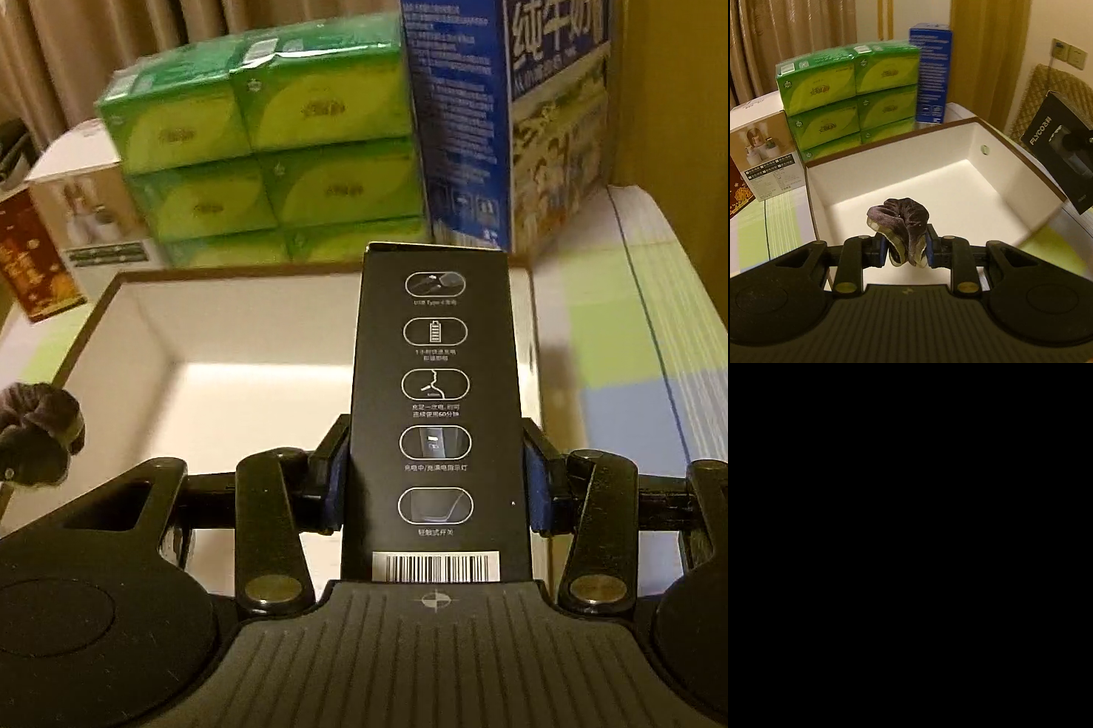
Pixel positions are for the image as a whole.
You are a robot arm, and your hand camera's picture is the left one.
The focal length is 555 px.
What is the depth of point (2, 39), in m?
1.039
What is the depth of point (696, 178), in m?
0.626
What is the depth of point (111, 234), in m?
0.480
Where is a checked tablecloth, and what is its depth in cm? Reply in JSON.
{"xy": [644, 316], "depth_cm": 47.7}
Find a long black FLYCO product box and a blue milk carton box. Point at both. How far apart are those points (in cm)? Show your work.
Long black FLYCO product box: at (437, 376), depth ≈ 12.8 cm
Blue milk carton box: at (509, 94), depth ≈ 39.2 cm
Difference across the image ≈ 17.9 cm
Depth difference = 39.2 - 12.8 = 26.4 cm
Straight-line distance = sqrt(difference across the image^2 + depth difference^2) = sqrt(17.9^2 + 26.4^2) = 31.9 cm
